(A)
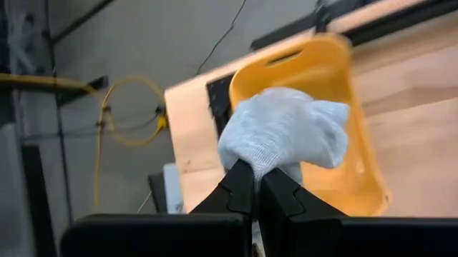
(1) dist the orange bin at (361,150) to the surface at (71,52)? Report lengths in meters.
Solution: About 2.53 m apart.
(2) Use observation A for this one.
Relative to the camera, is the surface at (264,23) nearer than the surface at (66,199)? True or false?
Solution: true
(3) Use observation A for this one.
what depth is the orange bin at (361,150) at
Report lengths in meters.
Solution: About 0.28 m.
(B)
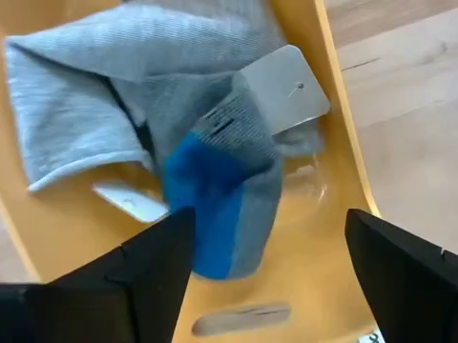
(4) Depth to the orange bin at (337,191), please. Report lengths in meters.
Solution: Close to 0.17 m.
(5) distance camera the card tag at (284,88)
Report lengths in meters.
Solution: 0.13 m.
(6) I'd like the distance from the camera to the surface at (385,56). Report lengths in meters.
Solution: It's roughly 0.15 m from the lens.
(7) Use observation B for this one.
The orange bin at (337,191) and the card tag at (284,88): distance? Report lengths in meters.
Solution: About 0.07 m, straight-line.
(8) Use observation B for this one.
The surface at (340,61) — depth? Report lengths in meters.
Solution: I'd estimate 0.16 m.
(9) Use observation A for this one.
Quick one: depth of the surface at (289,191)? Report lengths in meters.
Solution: I'd say 0.07 m.
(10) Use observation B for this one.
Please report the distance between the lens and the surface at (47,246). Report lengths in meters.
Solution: It's 0.14 m away.
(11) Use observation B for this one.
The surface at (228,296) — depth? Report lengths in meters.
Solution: It's 0.15 m away.
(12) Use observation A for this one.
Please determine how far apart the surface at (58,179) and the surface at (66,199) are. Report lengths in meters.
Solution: The distance is about 0.21 m.
